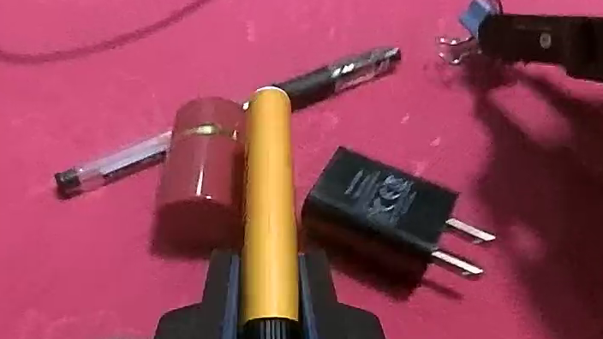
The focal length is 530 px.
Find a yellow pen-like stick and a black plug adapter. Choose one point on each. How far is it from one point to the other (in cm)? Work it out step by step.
Yellow pen-like stick: at (268, 337), depth ≈ 10.1 cm
Black plug adapter: at (391, 217), depth ≈ 15.0 cm
Offset across the image ≈ 4.0 cm
Depth offset = 15.0 − 10.1 = 4.9 cm
Total distance = √(offset across the image² + depth offset²) = √(4.0² + 4.9²) = 6.3 cm
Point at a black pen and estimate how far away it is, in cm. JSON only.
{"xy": [354, 71], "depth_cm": 21.2}
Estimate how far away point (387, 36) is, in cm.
23.9
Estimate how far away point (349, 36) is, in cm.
23.9
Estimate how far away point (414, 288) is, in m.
0.16
